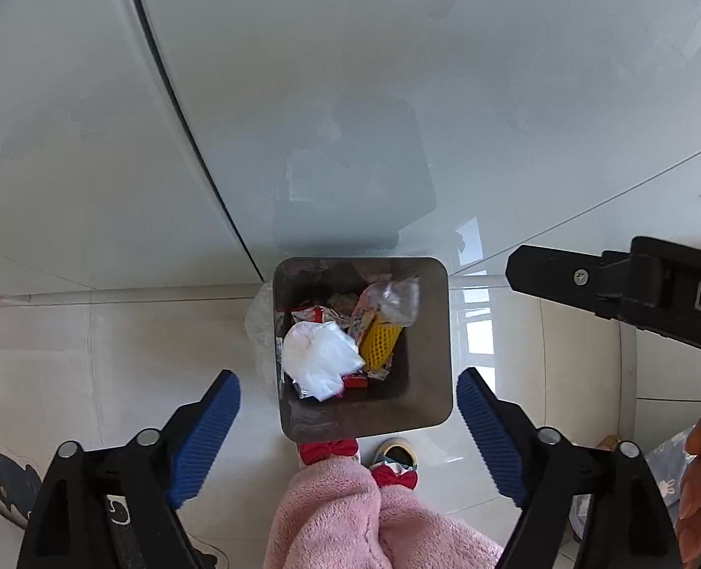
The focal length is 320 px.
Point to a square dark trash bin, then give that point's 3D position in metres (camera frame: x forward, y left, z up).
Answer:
(432,349), at (0.373, -0.101, -0.080)

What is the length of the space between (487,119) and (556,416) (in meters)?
0.906

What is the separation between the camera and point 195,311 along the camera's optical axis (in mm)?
600

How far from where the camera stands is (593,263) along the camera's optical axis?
82 millimetres

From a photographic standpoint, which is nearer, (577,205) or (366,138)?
(366,138)

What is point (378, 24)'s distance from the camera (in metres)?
0.087

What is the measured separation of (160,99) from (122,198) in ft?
0.411

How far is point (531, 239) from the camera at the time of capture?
0.395 metres

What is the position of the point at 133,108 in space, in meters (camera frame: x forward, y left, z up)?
(0.109, 0.106, 0.087)

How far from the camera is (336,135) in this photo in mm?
163

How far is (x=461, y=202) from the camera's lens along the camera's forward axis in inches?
10.54

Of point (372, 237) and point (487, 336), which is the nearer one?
point (372, 237)

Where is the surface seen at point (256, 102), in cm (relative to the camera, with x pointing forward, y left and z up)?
(12.7, 4.5, 8.7)

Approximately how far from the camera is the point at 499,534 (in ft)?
2.075

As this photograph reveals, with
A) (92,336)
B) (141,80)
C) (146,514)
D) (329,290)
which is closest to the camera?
(146,514)

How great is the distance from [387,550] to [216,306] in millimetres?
558

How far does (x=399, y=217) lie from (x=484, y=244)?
0.589 ft

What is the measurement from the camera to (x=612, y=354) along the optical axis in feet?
2.589

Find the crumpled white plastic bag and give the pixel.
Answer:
(321, 355)
